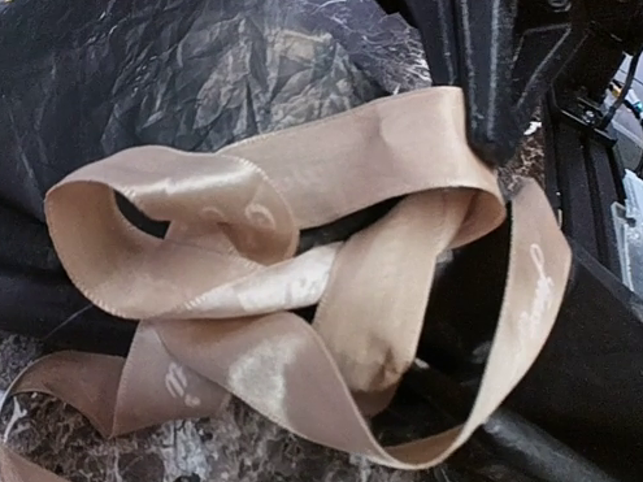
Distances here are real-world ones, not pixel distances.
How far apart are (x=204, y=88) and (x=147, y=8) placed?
0.101 ft

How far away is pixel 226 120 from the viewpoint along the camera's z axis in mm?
115

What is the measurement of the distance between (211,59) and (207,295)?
0.214ft

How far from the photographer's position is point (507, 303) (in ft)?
0.307

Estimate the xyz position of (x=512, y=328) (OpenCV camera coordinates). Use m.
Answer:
(0.042, 0.019, 0.092)

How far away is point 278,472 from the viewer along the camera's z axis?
0.433ft

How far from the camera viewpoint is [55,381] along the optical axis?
130 millimetres

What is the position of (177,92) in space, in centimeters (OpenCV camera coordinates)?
(-3.9, -4.0, 11.2)

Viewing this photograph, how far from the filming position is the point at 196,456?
0.425 feet

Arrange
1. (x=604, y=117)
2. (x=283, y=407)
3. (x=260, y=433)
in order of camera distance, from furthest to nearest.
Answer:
(x=604, y=117)
(x=260, y=433)
(x=283, y=407)

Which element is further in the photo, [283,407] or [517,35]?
[517,35]

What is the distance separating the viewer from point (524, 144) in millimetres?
298

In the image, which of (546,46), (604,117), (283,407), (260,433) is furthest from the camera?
(604,117)

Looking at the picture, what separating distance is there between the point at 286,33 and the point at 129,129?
5.1cm

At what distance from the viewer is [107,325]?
0.111 meters

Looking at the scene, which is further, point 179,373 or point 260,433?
point 260,433

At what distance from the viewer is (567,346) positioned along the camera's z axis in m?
0.120

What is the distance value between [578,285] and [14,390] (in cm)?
19.3

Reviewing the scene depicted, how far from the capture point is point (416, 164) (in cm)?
9.2

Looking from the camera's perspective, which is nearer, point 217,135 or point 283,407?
point 283,407

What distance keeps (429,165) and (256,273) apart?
44 mm

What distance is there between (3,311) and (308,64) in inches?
4.40

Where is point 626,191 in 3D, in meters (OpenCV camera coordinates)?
(0.240, -0.041, 0.294)
